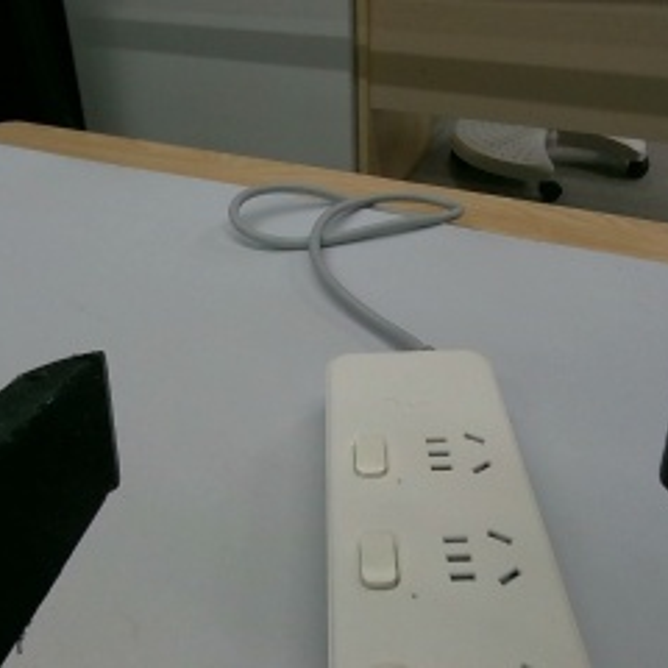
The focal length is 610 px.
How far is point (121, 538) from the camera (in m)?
0.23
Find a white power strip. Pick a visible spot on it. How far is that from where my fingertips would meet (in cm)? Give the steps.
Where the fingertips would meet: at (383, 380), depth ≈ 11.2 cm
White power strip: at (449, 599), depth ≈ 17.6 cm
Forward = object depth − fingertip depth = 17.6 − 11.2 = 6.4 cm
Right of the fingertips ≈ 2.5 cm
Down from the fingertips ≈ 6.9 cm
Total distance = √(forward² + right² + down²) = √(6.4² + 2.5² + 6.9²) = 9.7 cm
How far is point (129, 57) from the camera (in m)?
1.56
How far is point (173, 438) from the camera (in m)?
0.27
